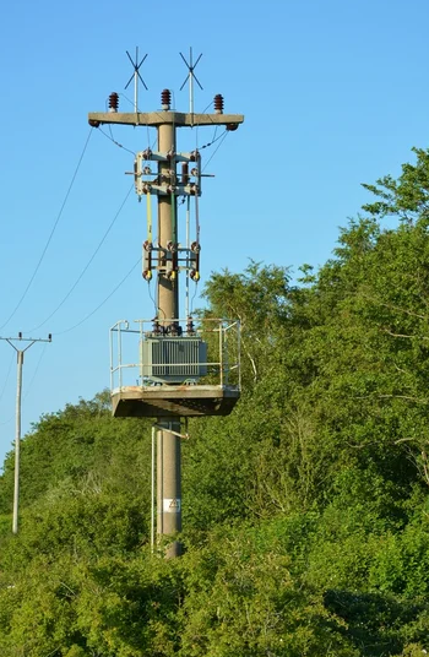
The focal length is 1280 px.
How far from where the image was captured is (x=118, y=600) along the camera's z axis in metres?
18.2

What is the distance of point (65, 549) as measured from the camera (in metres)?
35.5

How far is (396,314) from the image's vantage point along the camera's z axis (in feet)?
128

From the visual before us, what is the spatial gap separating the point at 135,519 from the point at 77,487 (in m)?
35.6

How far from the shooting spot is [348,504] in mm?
40306

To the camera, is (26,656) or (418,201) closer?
(26,656)

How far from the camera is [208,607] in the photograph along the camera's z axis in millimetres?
17988

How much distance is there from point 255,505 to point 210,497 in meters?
1.50

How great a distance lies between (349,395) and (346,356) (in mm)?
4168

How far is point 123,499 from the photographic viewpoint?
36.7 meters

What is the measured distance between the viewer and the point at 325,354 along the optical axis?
4647 centimetres

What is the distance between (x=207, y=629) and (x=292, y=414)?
26401 mm

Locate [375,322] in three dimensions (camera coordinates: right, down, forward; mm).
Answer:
(4987, -171, 39466)

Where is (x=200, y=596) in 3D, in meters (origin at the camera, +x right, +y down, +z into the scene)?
(-0.20, 3.87, 18.44)

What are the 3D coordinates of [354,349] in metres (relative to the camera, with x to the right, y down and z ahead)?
(4.73, 0.72, 42.97)

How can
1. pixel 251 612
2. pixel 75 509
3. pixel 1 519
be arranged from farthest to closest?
1. pixel 1 519
2. pixel 75 509
3. pixel 251 612

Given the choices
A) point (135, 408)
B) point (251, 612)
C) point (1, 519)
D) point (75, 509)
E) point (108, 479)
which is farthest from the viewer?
point (1, 519)

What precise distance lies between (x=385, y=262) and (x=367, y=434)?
539 cm

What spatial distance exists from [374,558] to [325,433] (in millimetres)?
9636

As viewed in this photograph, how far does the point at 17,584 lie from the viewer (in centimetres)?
2074

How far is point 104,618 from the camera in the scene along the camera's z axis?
1815cm

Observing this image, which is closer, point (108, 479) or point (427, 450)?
point (427, 450)

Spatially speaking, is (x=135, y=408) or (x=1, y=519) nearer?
(x=135, y=408)
